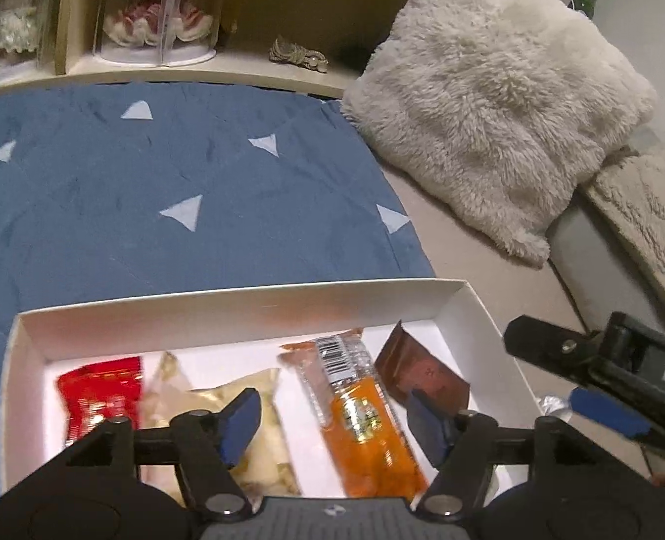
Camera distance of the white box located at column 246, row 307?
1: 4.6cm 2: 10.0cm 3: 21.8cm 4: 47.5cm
3: 21.8cm
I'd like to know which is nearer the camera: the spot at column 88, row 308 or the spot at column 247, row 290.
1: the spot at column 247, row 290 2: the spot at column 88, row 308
2: the spot at column 88, row 308
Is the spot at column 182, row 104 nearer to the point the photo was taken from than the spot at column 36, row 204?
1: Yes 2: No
2: No
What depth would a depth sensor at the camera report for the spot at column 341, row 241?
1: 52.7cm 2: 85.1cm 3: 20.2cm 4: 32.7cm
4: 32.7cm
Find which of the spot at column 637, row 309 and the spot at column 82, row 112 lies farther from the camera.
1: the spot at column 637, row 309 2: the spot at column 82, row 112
1: the spot at column 637, row 309
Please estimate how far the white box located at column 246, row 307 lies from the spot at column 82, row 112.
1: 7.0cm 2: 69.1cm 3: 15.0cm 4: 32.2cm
4: 32.2cm
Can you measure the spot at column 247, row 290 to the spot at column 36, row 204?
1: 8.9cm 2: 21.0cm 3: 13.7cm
2: 21.0cm
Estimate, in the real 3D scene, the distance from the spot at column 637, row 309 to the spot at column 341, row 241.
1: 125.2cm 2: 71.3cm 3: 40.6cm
3: 40.6cm
